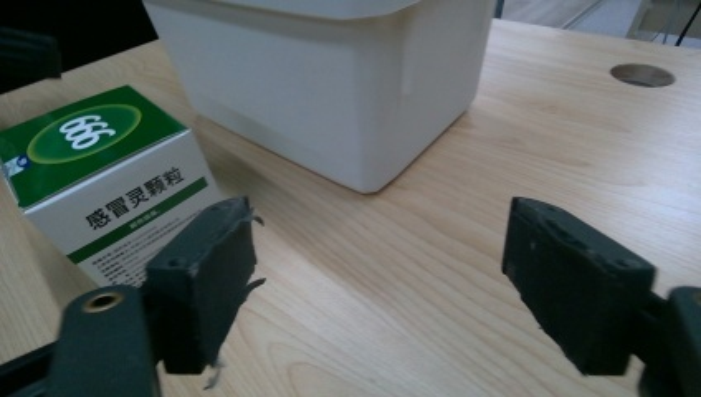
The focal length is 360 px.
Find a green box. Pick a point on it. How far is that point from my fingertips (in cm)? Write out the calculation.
Where the fingertips would meet: pixel (378, 219), depth ≈ 11.2 cm
Green box: pixel (106, 169), depth ≈ 13.9 cm
Ahead = object depth - fingertip depth = 13.9 - 11.2 = 2.7 cm
Right of the fingertips ≈ -10.3 cm
Down from the fingertips ≈ -1.8 cm
Distance = √(ahead² + right² + down²) = √(2.7² + (-10.3)² + (-1.8)²) = 10.8 cm
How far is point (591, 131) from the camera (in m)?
0.273
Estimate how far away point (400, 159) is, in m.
0.237
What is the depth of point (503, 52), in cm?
38.9
